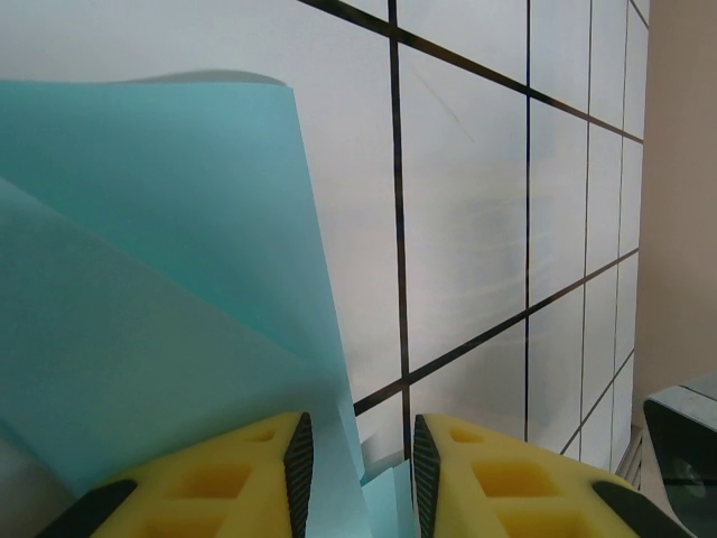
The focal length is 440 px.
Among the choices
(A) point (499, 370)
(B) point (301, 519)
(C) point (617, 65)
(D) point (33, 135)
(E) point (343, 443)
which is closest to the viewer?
(D) point (33, 135)

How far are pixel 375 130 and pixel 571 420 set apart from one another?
25.3 centimetres

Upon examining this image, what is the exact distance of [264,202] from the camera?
9.2 cm

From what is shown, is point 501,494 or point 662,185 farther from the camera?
point 662,185

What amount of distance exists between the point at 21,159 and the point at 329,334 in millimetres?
70

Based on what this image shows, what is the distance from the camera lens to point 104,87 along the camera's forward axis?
0.07 metres

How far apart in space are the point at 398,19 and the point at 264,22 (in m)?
0.05

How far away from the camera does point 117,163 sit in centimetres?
7.0

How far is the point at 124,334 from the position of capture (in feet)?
0.24

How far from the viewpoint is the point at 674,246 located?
1.470 ft

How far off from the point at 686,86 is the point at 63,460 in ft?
1.80

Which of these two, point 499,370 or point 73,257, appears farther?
point 499,370

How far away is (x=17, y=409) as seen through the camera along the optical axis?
62 millimetres

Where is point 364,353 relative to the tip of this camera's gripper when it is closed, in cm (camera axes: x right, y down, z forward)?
(0.1, -1.2, 2.7)

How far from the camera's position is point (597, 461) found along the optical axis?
1.146 feet

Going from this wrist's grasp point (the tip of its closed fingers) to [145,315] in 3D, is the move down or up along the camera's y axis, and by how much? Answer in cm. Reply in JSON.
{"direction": "up", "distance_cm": 2.7}

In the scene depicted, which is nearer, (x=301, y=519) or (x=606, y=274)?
(x=301, y=519)

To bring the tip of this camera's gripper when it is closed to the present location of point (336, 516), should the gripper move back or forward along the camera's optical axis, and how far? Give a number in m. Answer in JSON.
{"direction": "forward", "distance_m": 0.022}

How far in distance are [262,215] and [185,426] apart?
43 mm

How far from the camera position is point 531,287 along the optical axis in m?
0.21

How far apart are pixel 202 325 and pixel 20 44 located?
0.05 metres

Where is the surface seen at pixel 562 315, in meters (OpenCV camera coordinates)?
(0.119, 0.025, 0.255)

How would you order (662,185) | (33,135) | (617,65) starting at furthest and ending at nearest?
(662,185), (617,65), (33,135)

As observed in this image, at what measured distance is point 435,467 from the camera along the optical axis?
0.248 ft

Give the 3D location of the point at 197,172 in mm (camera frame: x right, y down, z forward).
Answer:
(-29, -18, 81)

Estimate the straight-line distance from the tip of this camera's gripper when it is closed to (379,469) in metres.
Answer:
0.04

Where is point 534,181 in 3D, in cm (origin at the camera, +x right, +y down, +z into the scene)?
(8.4, -4.3, 20.8)
